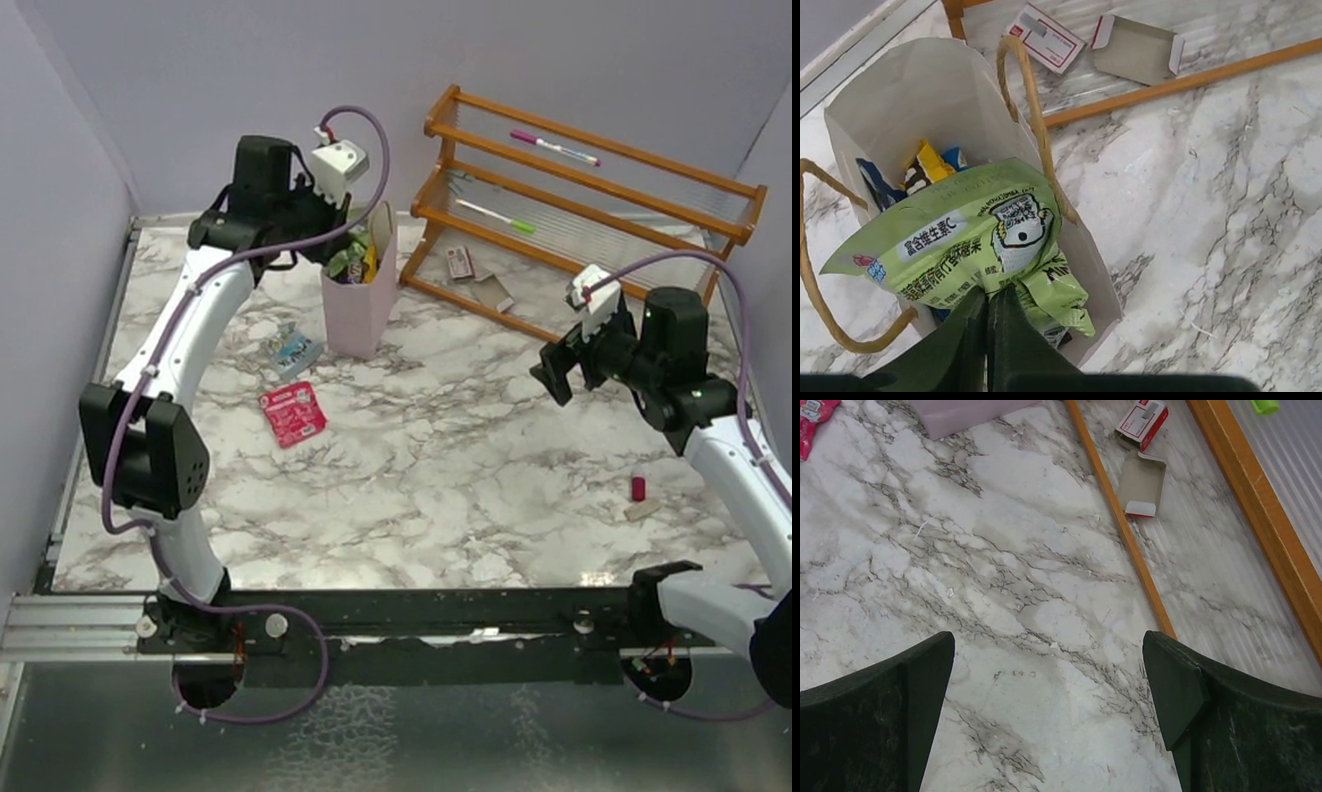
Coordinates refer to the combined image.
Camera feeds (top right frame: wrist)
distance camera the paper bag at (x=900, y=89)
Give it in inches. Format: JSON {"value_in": 9.5}
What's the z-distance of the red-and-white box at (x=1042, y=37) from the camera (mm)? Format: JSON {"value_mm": 403}
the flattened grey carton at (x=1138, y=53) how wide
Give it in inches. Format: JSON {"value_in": 2.1}
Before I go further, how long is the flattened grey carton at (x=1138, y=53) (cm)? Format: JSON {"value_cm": 8.0}
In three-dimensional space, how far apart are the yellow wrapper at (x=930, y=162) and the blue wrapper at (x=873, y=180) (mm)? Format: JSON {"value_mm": 69}
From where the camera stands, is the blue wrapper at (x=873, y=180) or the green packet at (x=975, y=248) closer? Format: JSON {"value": "green packet"}
